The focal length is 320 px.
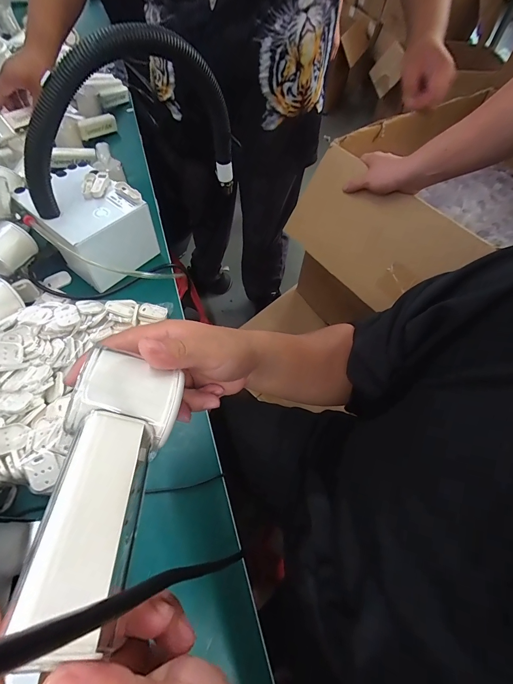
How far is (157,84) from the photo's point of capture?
2.148 ft

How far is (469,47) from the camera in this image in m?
1.594

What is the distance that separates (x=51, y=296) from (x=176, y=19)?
0.518m

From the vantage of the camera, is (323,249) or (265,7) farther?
(323,249)

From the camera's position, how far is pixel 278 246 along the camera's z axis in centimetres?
108.7

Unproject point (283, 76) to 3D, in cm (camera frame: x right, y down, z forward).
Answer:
(5.0, -49.2, 58.5)

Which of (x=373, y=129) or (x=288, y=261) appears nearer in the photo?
(x=373, y=129)

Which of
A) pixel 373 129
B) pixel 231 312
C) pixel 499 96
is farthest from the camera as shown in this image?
pixel 231 312

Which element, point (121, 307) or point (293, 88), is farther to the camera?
point (293, 88)

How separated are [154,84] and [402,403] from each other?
79.6 cm

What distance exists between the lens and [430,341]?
23.5 cm

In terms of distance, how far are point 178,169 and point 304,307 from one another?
568mm

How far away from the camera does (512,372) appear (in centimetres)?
18.8

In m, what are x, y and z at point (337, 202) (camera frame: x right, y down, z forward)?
(0.150, -0.257, 0.581)

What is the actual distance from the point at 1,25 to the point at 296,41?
3.408 ft

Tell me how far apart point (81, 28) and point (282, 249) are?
3.368 feet

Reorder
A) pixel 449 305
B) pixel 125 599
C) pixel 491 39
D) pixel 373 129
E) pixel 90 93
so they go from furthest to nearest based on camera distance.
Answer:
pixel 491 39 > pixel 90 93 > pixel 373 129 > pixel 449 305 > pixel 125 599

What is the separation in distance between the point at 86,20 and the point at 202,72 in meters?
1.132

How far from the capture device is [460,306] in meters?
0.219

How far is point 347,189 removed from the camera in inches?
21.62

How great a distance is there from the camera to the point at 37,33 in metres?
0.558

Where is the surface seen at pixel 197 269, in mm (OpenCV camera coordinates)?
(-253, -308, 1348)

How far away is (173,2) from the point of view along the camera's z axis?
0.519 meters
